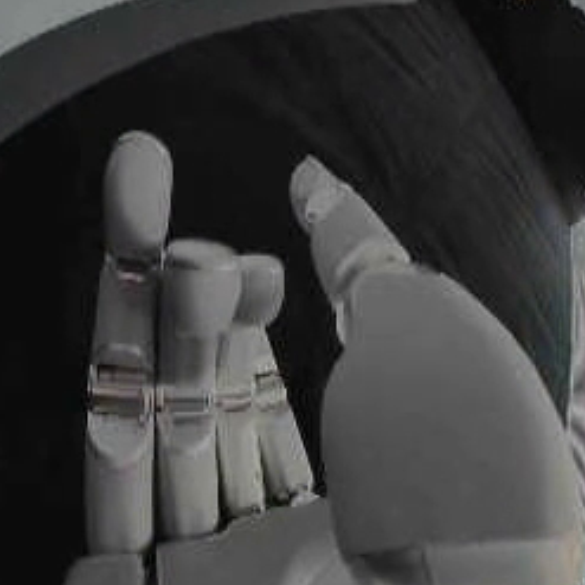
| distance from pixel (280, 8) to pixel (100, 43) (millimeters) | 228 |
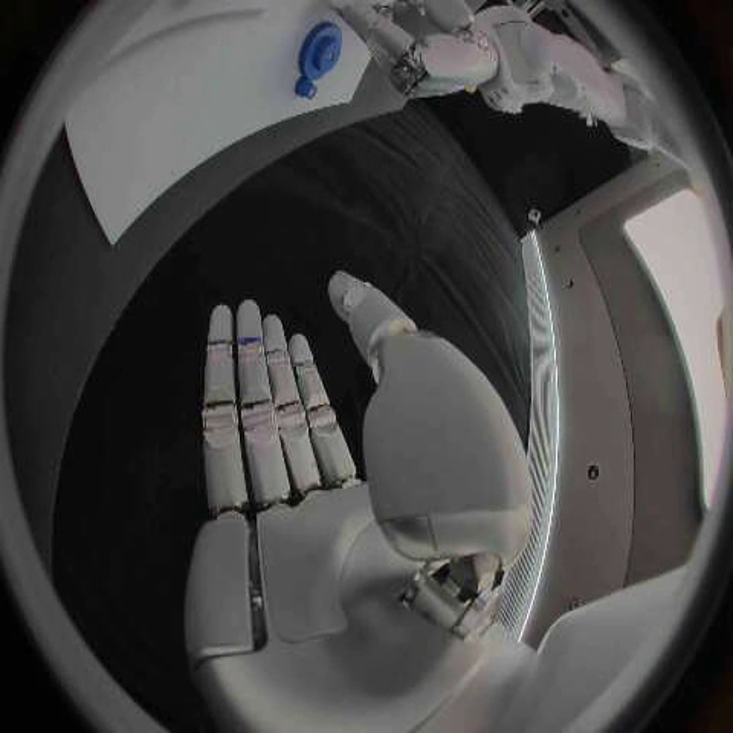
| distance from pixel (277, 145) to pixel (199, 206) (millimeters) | 137 |
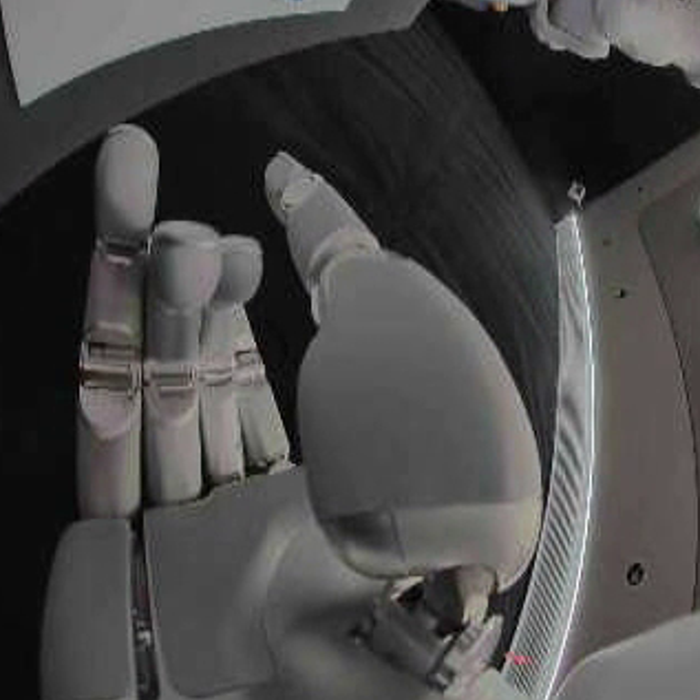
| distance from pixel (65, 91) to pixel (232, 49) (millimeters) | 180 |
